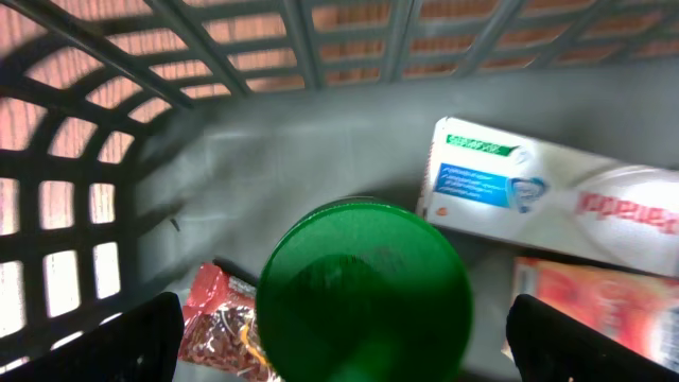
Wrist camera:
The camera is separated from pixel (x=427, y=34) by 5.1 inches.
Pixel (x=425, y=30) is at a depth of 5.0 inches.
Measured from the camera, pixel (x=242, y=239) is 7.4 inches away.
